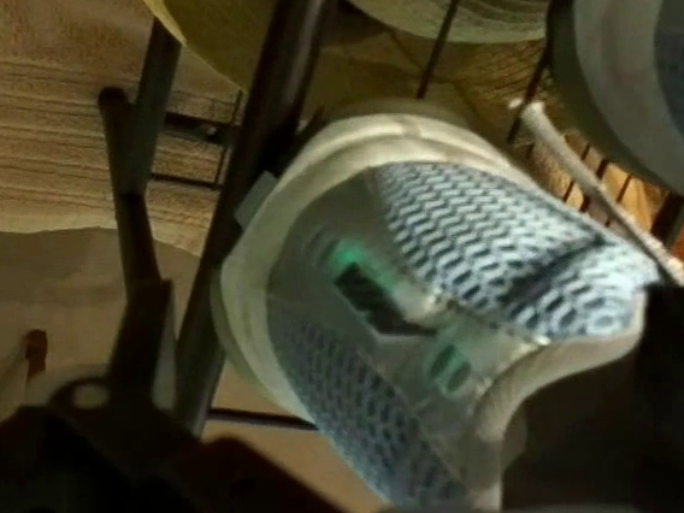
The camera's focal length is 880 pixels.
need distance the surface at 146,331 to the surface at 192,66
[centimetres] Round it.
39
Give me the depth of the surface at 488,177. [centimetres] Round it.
20
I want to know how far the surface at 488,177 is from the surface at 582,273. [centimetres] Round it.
3
